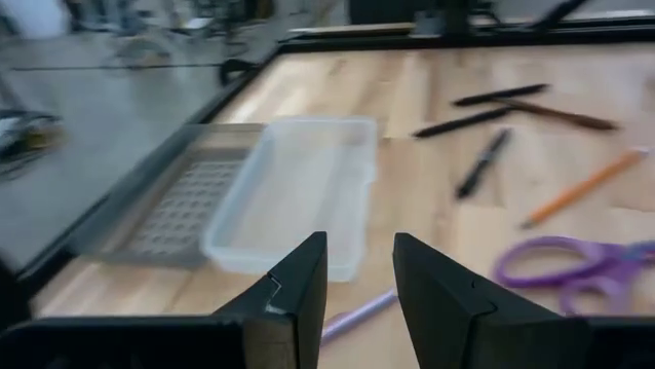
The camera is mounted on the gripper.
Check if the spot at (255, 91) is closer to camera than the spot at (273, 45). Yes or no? yes
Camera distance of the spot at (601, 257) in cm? In camera coordinates, the spot at (601, 257) has a depth of 22.8 centimetres.
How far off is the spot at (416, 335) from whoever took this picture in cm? The spot at (416, 335) sits 8.5 centimetres from the camera.
